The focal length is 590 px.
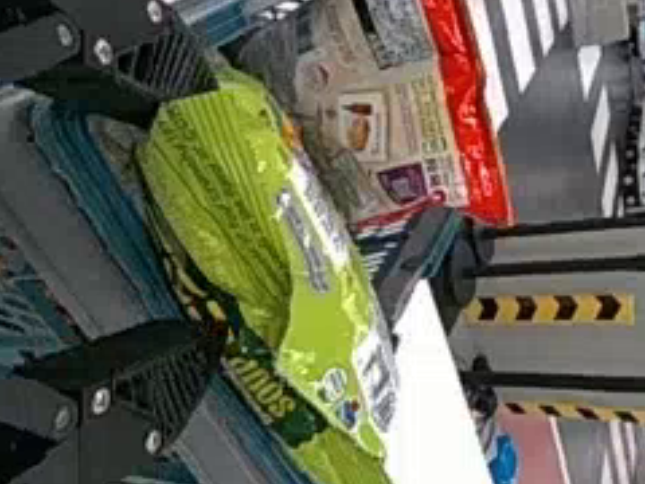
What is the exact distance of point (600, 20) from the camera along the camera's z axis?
5.794 metres

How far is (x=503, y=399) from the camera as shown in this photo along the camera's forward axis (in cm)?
299.5

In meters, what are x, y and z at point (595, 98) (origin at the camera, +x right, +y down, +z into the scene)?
(3.446, -1.829, 6.878)

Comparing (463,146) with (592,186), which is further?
(592,186)

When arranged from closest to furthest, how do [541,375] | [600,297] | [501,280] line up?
1. [541,375]
2. [600,297]
3. [501,280]

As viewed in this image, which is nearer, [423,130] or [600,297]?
[423,130]

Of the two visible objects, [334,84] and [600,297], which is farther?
[600,297]

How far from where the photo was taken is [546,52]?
4671 mm

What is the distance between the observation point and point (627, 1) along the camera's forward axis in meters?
6.943

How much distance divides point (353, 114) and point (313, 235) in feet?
0.584

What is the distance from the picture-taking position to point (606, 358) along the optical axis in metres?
2.608

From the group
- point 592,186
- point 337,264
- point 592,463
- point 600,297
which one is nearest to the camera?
point 337,264

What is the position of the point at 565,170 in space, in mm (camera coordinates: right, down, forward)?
(2268, -666, 5142)

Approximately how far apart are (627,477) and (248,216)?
8857mm

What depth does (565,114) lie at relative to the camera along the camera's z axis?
17.335ft

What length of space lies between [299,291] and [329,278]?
0.015 metres

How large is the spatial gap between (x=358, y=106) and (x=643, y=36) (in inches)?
618.13

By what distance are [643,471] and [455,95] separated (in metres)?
10.267

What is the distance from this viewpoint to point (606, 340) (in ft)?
8.449

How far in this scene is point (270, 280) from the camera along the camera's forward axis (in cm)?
18.1

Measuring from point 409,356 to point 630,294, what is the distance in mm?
2136

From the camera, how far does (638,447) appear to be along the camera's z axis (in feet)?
27.638

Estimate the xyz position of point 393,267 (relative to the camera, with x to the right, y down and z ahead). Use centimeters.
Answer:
(4.5, 1.6, 35.8)
